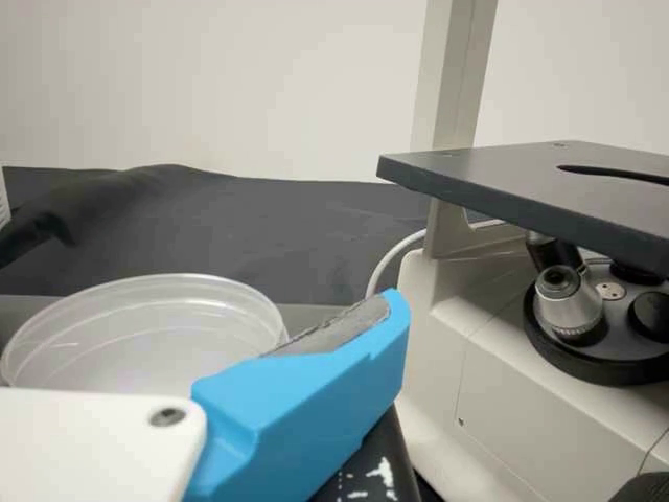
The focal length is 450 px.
Q: What's the as-the-crow-flies distance from pixel (7, 289) to pixel (399, 281)? In m, please. No need to be exact. Digits only.
A: 0.39
Q: What's the z-distance of pixel (399, 281) from the camera? In m, please. No need to be exact. Digits only.
A: 0.31
Q: Quick one: how much further out is pixel (439, 63) than pixel (600, 204)? In m, please. No need to be exact. Digits only.
A: 0.12
Q: How far is pixel (454, 30) to pixel (464, 111)? In m, please. No need to be exact. Digits only.
A: 0.05
Q: Pixel (7, 289) or pixel (454, 30), which one's closer?
A: pixel (454, 30)
